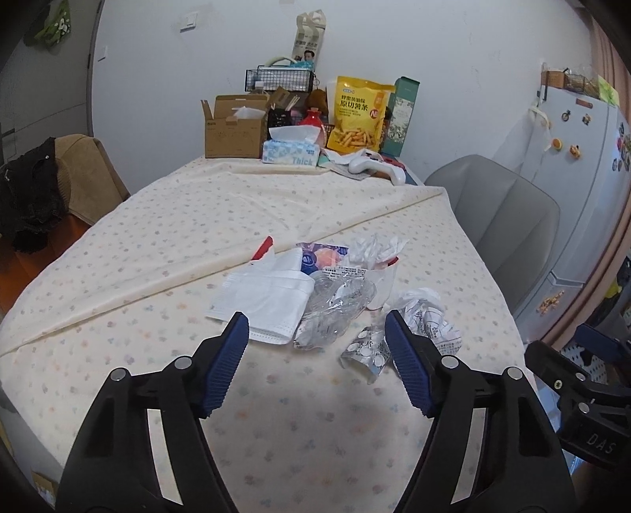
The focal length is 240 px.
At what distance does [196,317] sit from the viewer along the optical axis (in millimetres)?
210

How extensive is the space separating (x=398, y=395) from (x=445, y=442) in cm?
16.1

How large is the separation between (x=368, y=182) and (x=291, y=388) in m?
0.514

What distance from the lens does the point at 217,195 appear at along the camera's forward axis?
0.417m

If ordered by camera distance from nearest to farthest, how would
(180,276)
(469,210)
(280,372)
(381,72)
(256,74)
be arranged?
1. (280,372)
2. (180,276)
3. (469,210)
4. (256,74)
5. (381,72)

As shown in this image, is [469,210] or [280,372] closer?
[280,372]

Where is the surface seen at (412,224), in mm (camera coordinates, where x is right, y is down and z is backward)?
(183, -54, -433)

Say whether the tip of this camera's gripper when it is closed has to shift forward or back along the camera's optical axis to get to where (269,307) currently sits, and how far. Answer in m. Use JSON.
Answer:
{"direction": "forward", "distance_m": 0.058}

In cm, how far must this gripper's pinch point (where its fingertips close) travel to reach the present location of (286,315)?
5.4

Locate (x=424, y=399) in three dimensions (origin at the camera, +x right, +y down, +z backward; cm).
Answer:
(3.6, 4.8, -6.3)

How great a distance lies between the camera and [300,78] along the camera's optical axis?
2.415 ft

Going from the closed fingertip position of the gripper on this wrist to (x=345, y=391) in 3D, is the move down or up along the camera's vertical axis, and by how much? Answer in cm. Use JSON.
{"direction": "down", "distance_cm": 7.9}

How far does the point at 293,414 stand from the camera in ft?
0.509

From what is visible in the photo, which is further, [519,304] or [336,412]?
[519,304]

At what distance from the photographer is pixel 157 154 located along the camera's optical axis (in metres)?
1.041

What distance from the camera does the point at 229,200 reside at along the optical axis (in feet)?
1.336

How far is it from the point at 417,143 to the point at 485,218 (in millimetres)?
529

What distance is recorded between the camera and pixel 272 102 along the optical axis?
55.0cm

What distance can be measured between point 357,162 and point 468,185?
0.379m

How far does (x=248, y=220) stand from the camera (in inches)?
14.20

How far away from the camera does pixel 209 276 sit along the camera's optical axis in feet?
0.840

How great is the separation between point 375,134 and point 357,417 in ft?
2.828

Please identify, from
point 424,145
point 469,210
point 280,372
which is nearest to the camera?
point 280,372

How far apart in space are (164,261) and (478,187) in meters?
0.814

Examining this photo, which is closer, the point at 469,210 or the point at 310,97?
the point at 469,210

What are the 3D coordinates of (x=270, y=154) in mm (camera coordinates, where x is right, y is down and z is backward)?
(-113, -245, -566)

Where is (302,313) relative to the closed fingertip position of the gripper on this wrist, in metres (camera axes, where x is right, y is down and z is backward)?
(-0.010, 0.012, -0.050)
